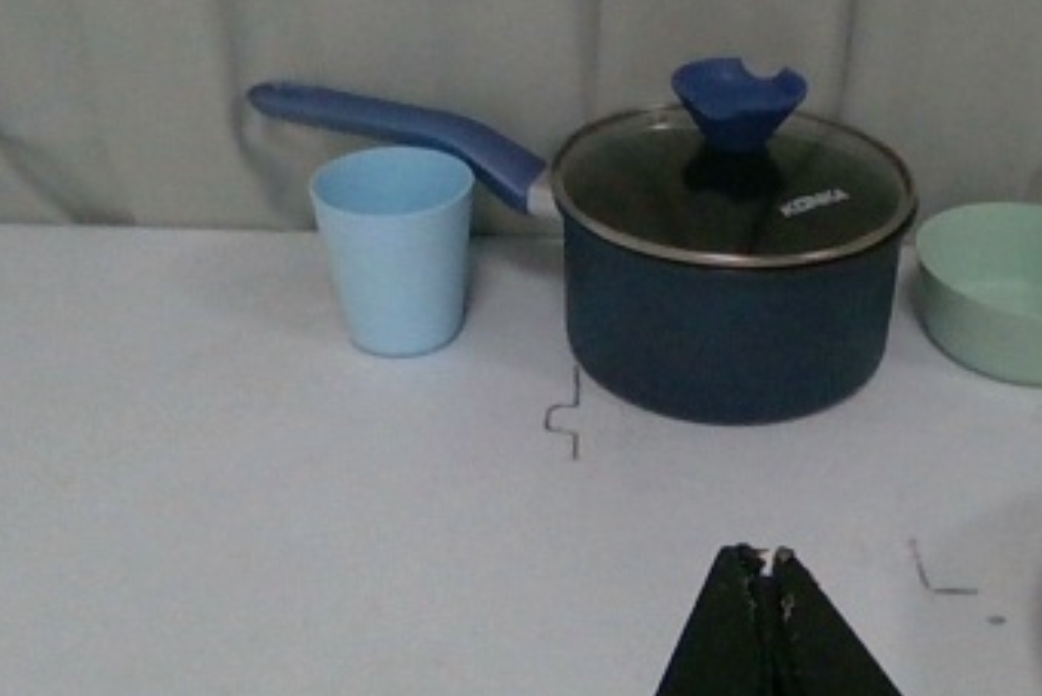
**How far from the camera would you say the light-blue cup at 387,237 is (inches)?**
22.0in

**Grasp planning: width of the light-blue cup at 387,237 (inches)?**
2.5in

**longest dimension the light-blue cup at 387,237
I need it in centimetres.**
10.2cm

